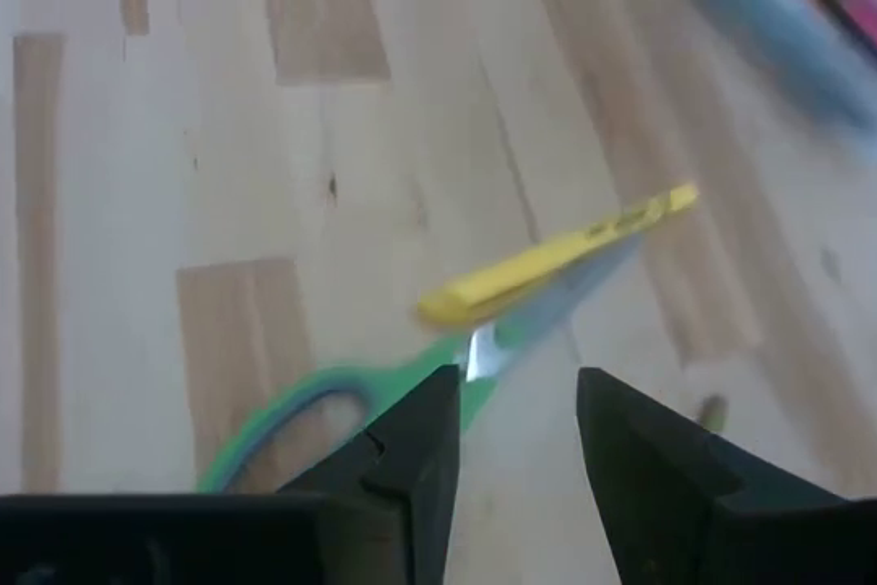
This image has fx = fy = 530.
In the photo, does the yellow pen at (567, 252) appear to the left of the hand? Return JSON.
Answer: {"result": false}
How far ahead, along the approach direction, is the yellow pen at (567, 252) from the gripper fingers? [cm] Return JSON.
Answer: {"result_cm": 10.7}
